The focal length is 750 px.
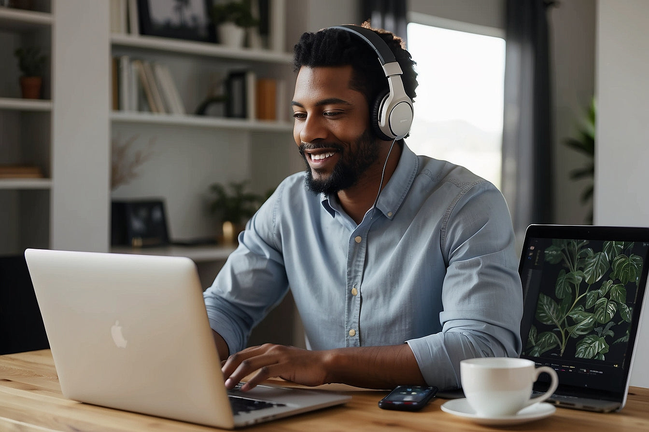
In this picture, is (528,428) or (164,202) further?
(164,202)

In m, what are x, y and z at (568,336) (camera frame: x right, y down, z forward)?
(0.41, 0.20, 1.27)

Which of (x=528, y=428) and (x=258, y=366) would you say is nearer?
(x=528, y=428)

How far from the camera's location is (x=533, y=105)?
523 centimetres

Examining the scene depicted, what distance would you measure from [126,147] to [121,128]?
0.36 feet

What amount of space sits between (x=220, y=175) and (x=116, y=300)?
302 centimetres

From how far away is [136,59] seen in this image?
3566mm

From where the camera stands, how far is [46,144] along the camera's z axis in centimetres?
315

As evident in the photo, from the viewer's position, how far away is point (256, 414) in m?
1.02

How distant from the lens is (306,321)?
167 cm

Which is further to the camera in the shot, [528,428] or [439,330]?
[439,330]

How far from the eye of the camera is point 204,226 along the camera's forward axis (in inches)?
155

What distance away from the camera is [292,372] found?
1226mm

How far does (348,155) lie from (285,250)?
0.28m

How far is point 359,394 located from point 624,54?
2.20 m

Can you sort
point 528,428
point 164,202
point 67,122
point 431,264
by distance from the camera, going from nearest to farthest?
point 528,428 → point 431,264 → point 67,122 → point 164,202

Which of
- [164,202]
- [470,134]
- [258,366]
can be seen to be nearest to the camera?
[258,366]

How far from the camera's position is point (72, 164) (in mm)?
3152

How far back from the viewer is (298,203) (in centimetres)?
174

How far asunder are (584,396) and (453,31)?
4.10 m

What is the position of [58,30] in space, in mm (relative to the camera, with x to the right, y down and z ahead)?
(-1081, -755, 3068)

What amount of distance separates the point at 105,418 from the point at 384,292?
2.13ft

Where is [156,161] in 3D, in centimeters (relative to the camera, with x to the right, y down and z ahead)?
(-84, -27, 377)
